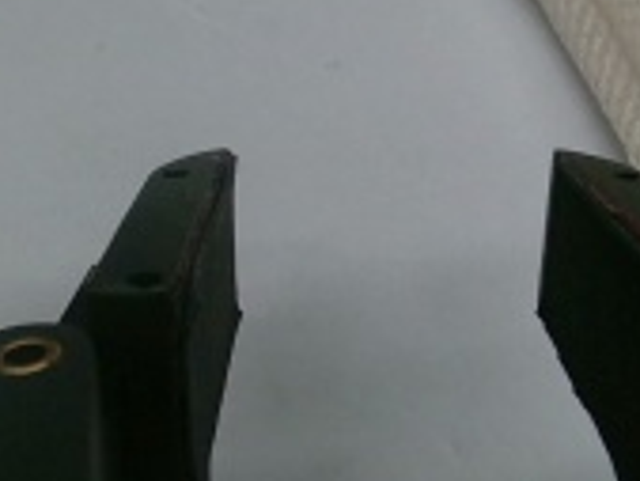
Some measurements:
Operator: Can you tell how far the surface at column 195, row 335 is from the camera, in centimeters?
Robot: 8.0 centimeters
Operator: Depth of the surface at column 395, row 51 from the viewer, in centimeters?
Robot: 18.6 centimeters
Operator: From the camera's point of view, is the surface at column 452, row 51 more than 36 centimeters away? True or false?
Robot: false
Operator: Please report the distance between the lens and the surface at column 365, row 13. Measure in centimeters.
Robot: 19.1 centimeters
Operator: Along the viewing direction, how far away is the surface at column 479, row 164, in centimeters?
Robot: 17.0 centimeters
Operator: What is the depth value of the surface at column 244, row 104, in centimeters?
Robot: 17.4 centimeters
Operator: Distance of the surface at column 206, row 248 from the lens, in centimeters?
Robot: 8.6 centimeters
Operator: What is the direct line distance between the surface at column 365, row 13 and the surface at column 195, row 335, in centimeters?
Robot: 13.0 centimeters
